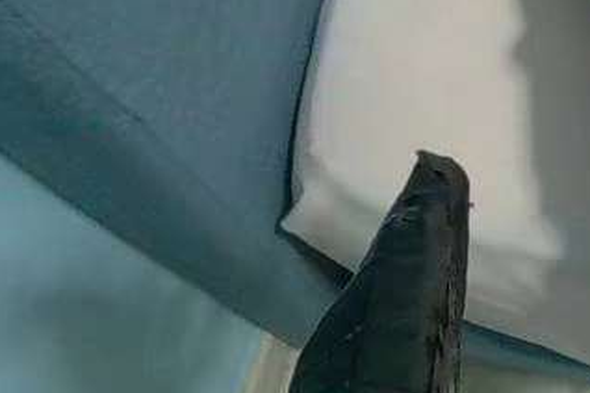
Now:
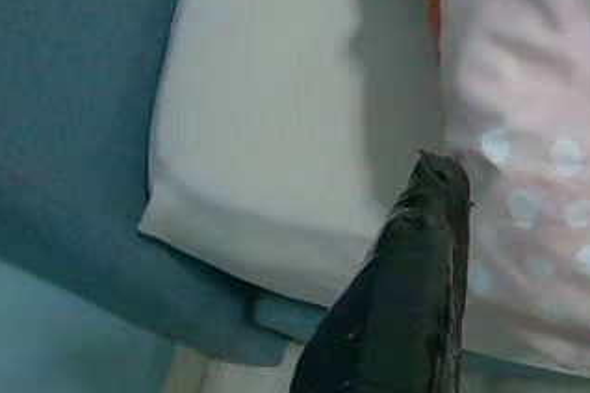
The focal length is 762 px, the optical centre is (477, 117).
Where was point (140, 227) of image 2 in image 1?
[283, 224]
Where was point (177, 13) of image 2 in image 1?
[325, 6]
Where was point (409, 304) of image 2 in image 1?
on the gripper
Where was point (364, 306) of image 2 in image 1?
on the gripper
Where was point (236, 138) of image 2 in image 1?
[393, 140]
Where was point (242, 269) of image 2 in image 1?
hidden
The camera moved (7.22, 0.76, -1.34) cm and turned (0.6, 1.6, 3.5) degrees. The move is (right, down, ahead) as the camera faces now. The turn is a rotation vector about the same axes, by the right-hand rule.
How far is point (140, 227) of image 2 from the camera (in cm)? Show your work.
Match in image 1: (283, 224)
Lens distortion: small
Without the rotation = (283, 224) rotated by (-0.6, -1.6, -3.5) degrees = (267, 245)
Disparity in x = 267 - 140 = 127 px
Pixels from centre = 267 - 477 = -210 px
Depth = (focal length * move right - pixels from centre * move ahead) / disparity = (762 * 7.22 - (-210) * (-1.34)) / 127 = (5501.64 - 281.4) / 127 = 5220.24 / 127 = 41.1 cm
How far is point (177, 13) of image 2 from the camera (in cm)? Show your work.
Match in image 1: (325, 6)
Lens distortion: small
Without the rotation = (325, 6) rotated by (-0.6, -1.6, -3.5) degrees = (297, 24)
Disparity in x = 297 - 177 = 120 px
Pixels from centre = 297 - 477 = -180 px
Depth = (focal length * move right - pixels from centre * move ahead) / disparity = (762 * 7.22 - (-180) * (-1.34)) / 120 = (5501.64 - 241.2) / 120 = 5260.44 / 120 = 43.8 cm
